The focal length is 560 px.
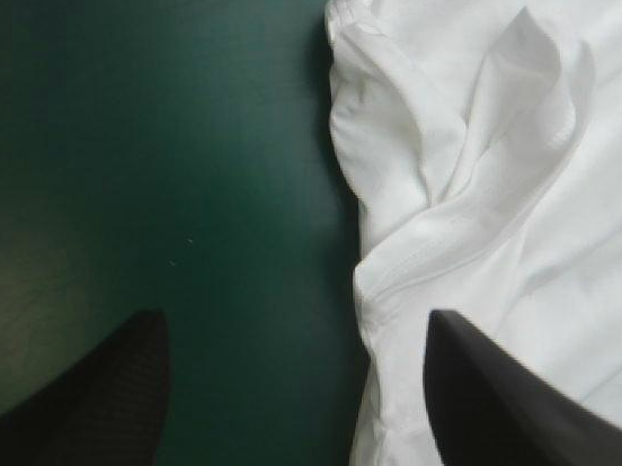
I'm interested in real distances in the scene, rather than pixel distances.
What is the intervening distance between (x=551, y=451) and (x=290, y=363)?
21.1 cm

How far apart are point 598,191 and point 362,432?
0.156 m

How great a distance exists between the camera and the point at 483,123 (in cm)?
25.5

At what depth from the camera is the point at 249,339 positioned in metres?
0.271

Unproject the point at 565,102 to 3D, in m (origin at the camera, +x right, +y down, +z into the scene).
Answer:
(0.103, -0.053, 0.230)

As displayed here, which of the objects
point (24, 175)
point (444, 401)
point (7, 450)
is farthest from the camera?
point (24, 175)

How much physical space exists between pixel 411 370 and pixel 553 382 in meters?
0.080

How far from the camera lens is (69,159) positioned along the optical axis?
0.251 meters

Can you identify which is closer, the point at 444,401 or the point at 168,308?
the point at 444,401

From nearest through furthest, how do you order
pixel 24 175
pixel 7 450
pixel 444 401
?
1. pixel 7 450
2. pixel 444 401
3. pixel 24 175

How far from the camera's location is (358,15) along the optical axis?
0.786 feet

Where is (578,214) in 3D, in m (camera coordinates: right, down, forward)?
(0.123, -0.009, 0.263)

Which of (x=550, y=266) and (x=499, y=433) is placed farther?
(x=550, y=266)

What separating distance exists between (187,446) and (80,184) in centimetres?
13.4

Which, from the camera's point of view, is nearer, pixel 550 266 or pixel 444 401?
pixel 444 401

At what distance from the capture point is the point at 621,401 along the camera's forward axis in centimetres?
29.1

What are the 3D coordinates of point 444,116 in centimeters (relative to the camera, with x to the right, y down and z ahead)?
(5.6, -4.9, 23.2)

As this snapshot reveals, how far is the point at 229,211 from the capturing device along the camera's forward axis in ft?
0.861

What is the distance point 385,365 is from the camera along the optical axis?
241 mm

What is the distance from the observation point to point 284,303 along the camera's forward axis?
10.68 inches

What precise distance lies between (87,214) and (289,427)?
140 millimetres

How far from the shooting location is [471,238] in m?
0.236

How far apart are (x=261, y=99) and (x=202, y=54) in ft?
0.112
